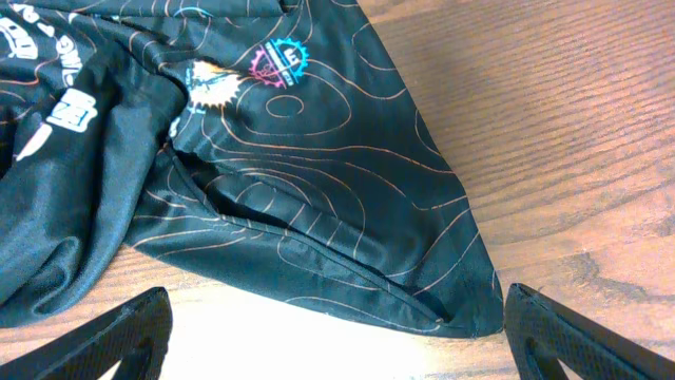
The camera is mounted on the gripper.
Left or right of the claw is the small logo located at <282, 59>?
Left

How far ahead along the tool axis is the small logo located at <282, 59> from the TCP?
Around 18.1 centimetres

